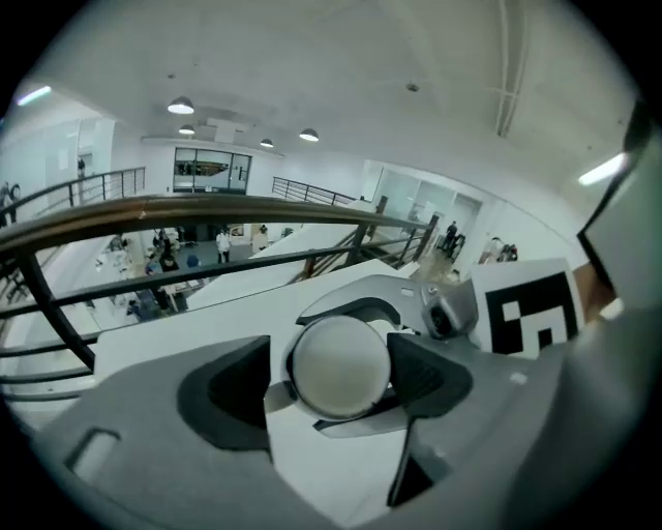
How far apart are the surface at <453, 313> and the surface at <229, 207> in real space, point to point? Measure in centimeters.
48.6
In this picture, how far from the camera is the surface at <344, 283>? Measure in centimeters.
63.7
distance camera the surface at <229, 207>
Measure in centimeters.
36.3
